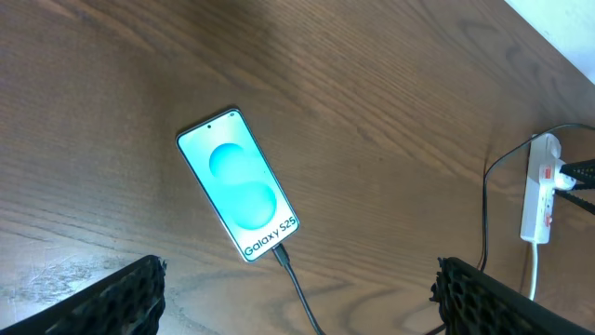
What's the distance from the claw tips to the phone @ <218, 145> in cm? 22cm.
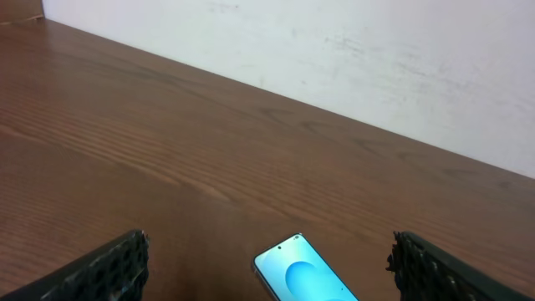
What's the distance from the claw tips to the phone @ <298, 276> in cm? 19cm.
